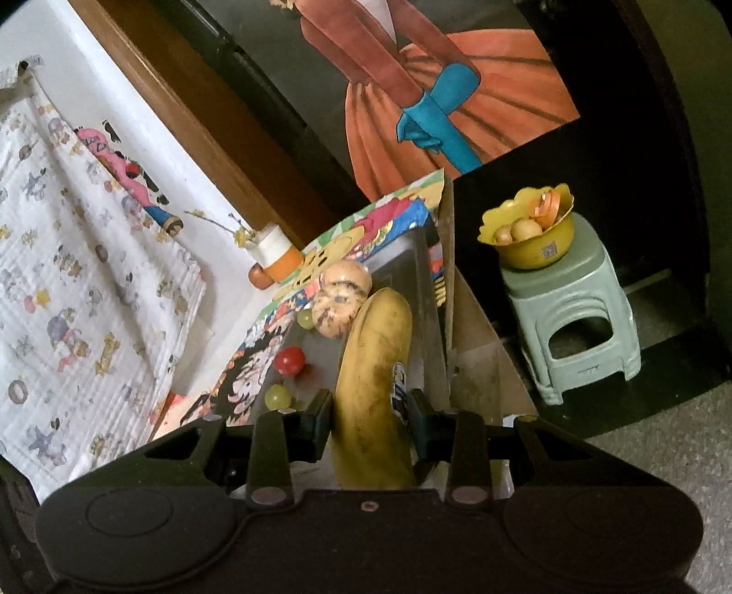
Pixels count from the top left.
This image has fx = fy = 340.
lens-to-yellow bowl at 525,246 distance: 57.5cm
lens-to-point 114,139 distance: 53.3cm
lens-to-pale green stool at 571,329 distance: 68.8cm
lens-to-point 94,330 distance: 41.1cm
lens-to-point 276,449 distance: 7.1cm
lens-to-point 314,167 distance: 83.7cm
